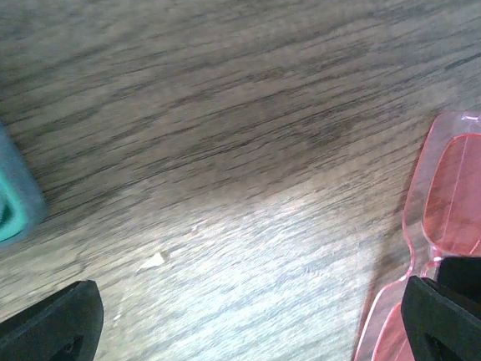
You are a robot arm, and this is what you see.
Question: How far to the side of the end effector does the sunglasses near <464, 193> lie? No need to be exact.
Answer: Around 11 cm right.

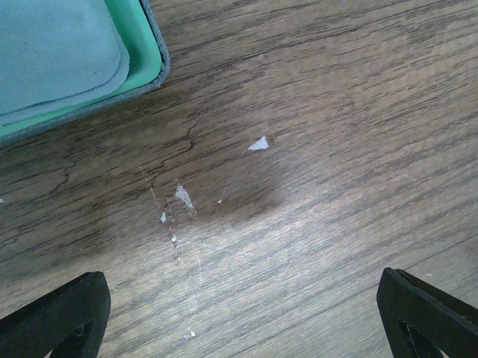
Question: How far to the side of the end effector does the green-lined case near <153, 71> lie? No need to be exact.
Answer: Around 3 cm left.

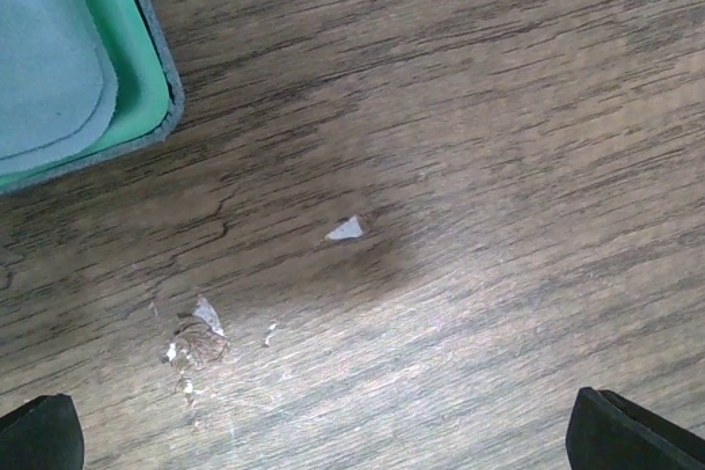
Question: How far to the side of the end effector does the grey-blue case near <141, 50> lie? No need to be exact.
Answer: Around 3 cm left.

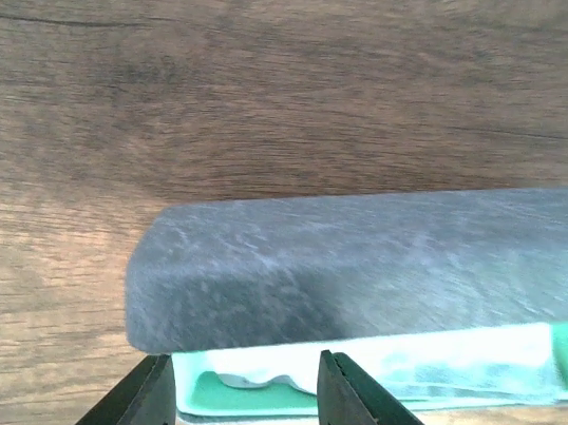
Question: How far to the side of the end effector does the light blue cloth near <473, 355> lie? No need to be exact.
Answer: Around 9 cm right.

